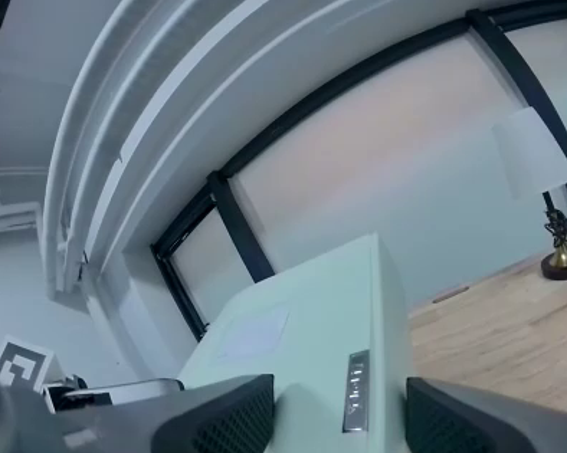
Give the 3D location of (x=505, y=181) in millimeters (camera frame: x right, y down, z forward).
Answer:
(936, -257, 657)

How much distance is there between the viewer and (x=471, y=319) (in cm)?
33.1

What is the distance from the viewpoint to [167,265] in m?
1.72

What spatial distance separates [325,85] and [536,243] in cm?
125.3

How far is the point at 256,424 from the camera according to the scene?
69 millimetres

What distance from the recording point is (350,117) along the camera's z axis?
39.71 inches

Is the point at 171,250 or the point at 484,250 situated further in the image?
the point at 171,250

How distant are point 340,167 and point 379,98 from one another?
0.39 metres

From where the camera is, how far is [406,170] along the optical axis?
887mm

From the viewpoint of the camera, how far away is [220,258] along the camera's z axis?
4.799ft

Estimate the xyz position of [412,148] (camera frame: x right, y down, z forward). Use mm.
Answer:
(553, -376, 870)

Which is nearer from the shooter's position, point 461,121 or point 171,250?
point 461,121

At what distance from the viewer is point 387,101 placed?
2.999 ft

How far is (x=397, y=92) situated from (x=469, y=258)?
848 millimetres

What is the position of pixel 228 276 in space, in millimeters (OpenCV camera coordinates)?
(-375, 323, 1454)

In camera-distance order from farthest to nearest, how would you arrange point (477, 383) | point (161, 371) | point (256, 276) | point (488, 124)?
point (161, 371)
point (256, 276)
point (488, 124)
point (477, 383)

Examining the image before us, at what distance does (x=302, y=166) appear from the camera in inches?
45.00

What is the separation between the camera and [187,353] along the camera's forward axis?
150.4 cm

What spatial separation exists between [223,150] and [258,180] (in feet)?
0.81

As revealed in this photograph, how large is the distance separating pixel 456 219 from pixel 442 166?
24.9 cm

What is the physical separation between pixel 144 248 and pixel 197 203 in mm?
696

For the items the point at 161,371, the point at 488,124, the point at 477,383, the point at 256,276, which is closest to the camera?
the point at 477,383

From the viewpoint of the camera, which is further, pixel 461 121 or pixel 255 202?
pixel 255 202
